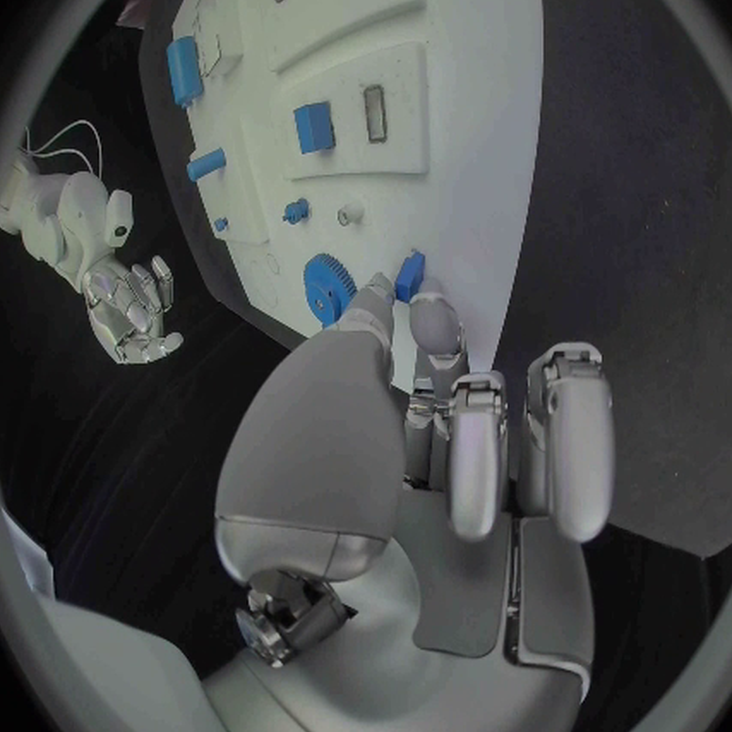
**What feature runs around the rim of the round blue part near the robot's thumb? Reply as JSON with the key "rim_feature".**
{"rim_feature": "teeth"}

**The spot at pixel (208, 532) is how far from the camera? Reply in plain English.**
The depth is 55.6cm.

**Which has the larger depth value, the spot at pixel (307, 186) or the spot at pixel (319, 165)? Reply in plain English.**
The spot at pixel (307, 186), I'd say.

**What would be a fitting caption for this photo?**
A robotic hand picks up a small blue block beside a white board of parts.

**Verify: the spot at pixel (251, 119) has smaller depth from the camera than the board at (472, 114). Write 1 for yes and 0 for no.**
0

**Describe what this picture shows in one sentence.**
Seen from its wrist, a metallic robotic hand pinches a small blue block over a white board holding other blue parts, while a second robotic hand rests at the left against a dark background.

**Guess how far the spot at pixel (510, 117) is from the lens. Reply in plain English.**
Its depth is about 6.5cm.

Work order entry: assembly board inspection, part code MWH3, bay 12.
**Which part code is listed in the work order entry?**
The part code listed is MWH3.

